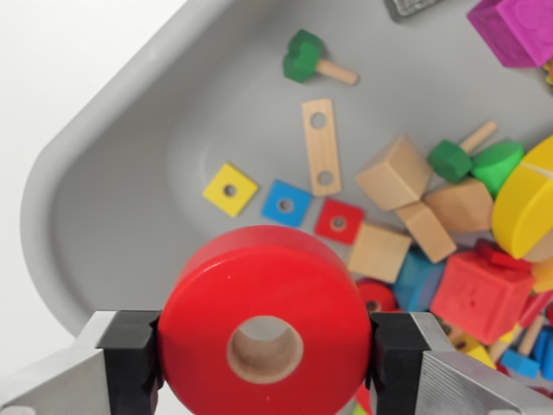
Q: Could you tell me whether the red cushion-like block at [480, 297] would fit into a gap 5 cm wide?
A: no
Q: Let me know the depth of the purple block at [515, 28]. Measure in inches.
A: 12.1
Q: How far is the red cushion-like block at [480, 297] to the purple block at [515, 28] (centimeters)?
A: 20.5
